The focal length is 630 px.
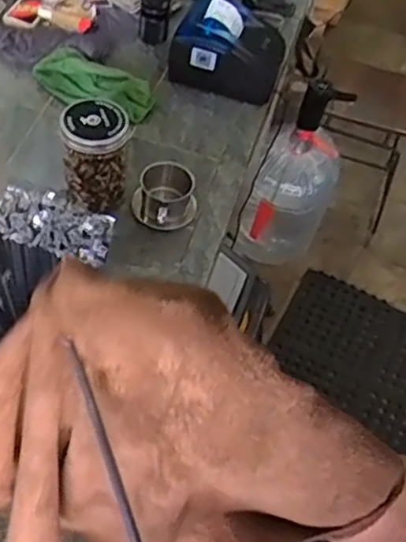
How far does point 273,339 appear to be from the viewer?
1997 millimetres

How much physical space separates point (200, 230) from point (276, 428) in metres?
0.612

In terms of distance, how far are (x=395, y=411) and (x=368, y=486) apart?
1.666 metres

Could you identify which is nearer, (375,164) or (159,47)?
(159,47)

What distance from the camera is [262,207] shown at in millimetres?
2077

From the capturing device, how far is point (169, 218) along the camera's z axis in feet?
2.941

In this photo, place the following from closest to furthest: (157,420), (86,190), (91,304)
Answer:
(91,304) → (157,420) → (86,190)

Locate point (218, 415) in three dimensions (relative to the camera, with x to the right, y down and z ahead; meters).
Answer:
(0.008, 0.076, 0.328)

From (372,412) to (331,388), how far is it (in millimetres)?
142

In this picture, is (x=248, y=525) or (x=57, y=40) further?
(x=57, y=40)

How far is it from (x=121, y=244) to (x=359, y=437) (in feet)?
1.766

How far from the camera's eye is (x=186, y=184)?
0.928 meters

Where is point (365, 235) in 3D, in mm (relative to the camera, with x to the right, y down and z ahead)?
(589, -124, 2368)

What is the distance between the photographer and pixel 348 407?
6.401 feet

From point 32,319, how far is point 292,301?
1.831 meters

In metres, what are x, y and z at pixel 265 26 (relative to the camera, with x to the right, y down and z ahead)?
(0.106, -0.424, 1.146)

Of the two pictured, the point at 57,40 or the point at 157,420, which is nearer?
the point at 157,420

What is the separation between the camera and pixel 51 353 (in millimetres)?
317

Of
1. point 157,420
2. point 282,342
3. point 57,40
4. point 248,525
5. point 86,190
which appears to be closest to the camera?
point 157,420

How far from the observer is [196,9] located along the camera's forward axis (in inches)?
43.03

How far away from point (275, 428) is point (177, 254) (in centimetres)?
56.4

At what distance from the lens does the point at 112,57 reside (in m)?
1.131

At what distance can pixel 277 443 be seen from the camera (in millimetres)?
351
